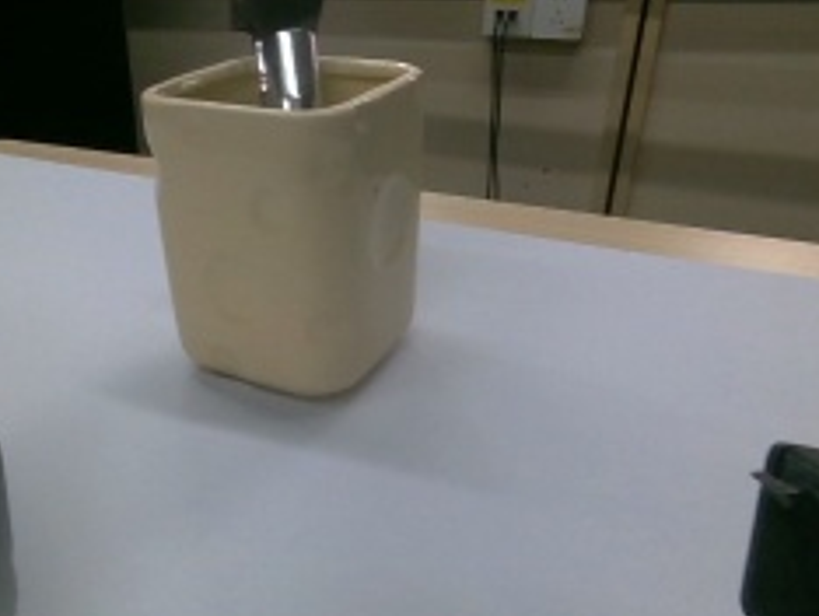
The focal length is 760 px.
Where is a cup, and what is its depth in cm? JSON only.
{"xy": [288, 218], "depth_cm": 24.5}
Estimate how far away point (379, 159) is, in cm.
25.4
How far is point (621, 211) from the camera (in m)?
1.431
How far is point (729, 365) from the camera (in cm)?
29.9
